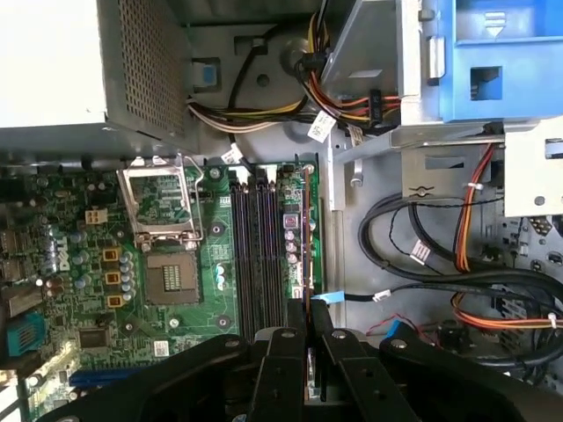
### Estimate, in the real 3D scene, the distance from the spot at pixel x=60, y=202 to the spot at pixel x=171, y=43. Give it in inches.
Looks like 6.0 inches.

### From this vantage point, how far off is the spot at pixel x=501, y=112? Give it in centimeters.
It's 11.6 centimeters away.

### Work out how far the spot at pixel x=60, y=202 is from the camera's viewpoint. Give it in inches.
The depth is 10.5 inches.

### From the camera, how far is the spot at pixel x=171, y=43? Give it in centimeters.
Its depth is about 21.5 centimeters.

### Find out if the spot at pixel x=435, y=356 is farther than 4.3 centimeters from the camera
Yes.

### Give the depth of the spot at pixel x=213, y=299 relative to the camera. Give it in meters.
Somewhere near 0.277 meters.

